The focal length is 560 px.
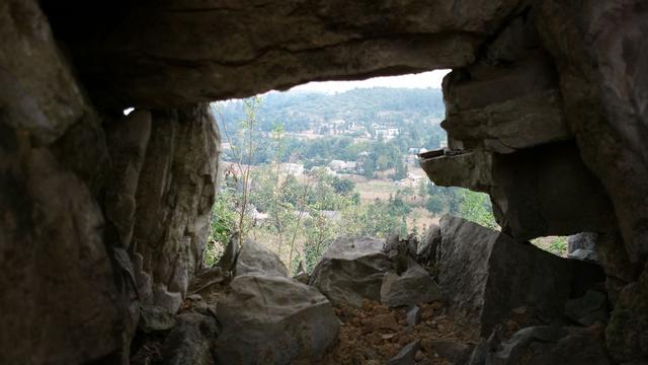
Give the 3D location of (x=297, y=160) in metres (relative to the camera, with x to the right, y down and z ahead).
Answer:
(-1.01, -0.82, 21.19)

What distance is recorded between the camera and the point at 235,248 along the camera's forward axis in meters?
6.82

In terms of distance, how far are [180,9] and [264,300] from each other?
2.59m

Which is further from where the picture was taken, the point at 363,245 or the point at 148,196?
the point at 363,245

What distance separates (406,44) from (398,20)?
0.83 feet

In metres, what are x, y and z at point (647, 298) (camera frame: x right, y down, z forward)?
(2.23, 0.80, 3.89)

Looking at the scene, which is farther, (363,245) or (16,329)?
(363,245)

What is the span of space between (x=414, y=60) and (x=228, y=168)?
731 cm

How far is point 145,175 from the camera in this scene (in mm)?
4961

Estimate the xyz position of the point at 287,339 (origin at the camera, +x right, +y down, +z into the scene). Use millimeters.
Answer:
(-321, 1360, 4910)

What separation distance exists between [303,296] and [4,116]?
311cm

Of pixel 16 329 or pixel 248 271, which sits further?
pixel 248 271

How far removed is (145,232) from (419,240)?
3.20 m

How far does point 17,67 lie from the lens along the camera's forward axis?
3.00 m

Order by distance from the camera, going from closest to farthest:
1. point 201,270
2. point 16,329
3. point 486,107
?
point 16,329 → point 486,107 → point 201,270

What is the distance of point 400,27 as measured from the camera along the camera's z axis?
14.2ft

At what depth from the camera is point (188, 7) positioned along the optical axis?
4270mm

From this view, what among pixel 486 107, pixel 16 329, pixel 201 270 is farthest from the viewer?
pixel 201 270

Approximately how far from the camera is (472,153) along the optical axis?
5.28 m

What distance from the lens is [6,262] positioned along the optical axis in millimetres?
2867

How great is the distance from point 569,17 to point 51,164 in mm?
3559

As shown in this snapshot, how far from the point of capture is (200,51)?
4.41m

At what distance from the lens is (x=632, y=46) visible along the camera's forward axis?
3.86 m
